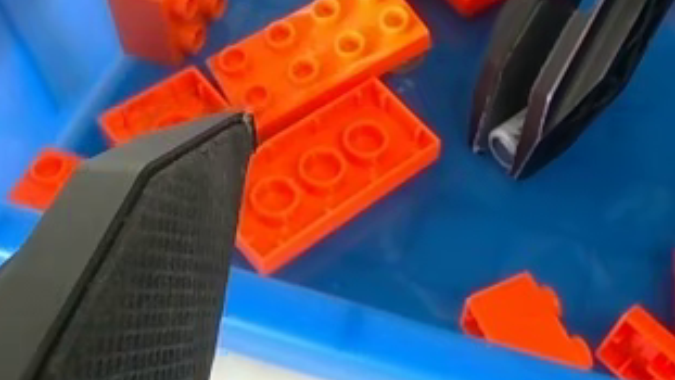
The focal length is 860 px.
Query: How long is the orange brick at column 357, row 31 at its longest point? Give it in centimeters. Digits only.
Result: 6
Query: Looking at this photo, what's the depth of the orange brick at column 357, row 31? Give it in centimeters. Digits only.
Result: 25
